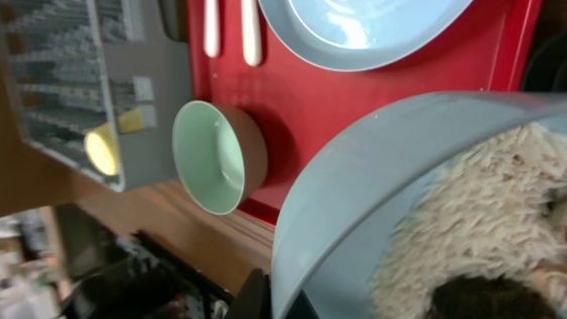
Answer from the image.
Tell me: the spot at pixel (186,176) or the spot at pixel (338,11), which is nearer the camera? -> the spot at pixel (338,11)
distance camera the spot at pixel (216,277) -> about 474 mm
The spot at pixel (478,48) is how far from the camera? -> about 200 mm
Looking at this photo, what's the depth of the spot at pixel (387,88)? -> about 242 mm
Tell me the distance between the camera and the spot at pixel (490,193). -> about 100 mm
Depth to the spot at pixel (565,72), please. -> about 169 mm
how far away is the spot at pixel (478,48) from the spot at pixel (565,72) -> about 46 mm
